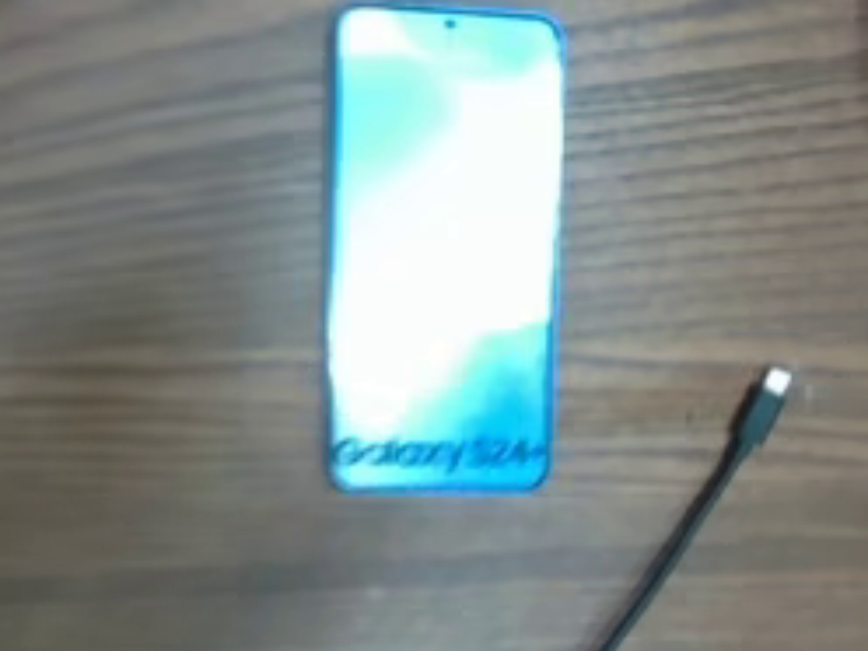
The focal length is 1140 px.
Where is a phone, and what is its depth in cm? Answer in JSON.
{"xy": [442, 71], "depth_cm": 36.9}
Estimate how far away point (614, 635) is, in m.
0.401
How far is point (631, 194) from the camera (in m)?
0.393
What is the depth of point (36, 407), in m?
0.367
